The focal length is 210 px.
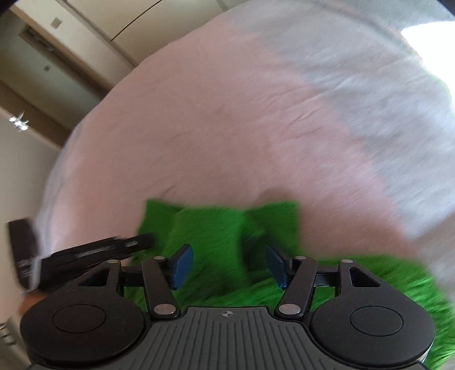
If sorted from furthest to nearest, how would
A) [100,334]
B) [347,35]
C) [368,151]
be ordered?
[347,35] → [368,151] → [100,334]

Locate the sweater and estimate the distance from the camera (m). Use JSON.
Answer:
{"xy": [216, 227], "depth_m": 0.185}

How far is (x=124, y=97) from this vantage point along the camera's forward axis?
0.620m

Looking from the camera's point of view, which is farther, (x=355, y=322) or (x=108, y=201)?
(x=108, y=201)

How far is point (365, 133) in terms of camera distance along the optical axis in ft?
0.644

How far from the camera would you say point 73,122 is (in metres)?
1.879

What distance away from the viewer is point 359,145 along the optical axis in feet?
0.644

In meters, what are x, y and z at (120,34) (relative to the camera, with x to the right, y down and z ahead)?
(-0.835, -1.282, 1.130)

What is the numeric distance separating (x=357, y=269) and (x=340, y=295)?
2.4cm

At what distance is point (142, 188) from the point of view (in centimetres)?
35.0

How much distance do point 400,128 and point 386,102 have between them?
4.6cm

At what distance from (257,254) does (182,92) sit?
382 millimetres

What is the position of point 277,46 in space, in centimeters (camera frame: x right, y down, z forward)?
(9.9, -30.1, 33.4)

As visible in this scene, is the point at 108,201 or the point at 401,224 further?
the point at 108,201

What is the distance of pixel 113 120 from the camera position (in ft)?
1.889

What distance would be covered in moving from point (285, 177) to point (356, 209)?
8.6 cm

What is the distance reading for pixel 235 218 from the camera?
189 millimetres

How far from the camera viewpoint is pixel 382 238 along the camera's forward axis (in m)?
0.155
